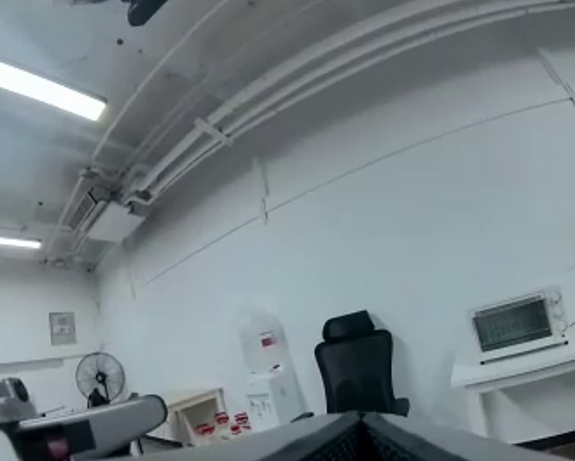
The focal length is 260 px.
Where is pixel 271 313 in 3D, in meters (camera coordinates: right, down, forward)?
(-0.141, 0.646, 2.050)

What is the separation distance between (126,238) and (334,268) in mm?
3728

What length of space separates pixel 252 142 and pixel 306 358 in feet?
6.74

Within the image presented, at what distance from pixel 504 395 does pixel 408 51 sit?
8.684ft

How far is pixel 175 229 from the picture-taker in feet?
10.44

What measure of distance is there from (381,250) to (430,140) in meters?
0.83

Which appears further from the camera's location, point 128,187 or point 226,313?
point 128,187

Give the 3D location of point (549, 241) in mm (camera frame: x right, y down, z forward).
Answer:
(1426, -10, 1008)

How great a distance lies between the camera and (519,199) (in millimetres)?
1166

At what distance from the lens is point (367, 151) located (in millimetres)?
1867

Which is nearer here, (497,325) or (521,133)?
(497,325)

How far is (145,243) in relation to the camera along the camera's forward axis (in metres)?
3.65

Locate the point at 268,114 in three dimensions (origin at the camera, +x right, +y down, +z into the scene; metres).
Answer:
(-0.170, -0.891, 2.067)

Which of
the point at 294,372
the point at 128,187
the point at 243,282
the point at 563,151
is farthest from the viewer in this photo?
the point at 128,187

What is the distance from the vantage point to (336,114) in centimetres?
213.9

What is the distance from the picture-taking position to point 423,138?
162.9 centimetres

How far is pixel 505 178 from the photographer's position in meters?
1.24

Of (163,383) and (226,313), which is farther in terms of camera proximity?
(163,383)

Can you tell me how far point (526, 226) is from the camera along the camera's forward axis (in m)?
1.11

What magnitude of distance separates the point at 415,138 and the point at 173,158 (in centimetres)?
197.4

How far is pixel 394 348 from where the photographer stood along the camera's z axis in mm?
1420

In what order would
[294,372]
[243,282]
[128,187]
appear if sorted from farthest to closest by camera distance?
[128,187]
[243,282]
[294,372]

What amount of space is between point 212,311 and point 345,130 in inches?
78.02
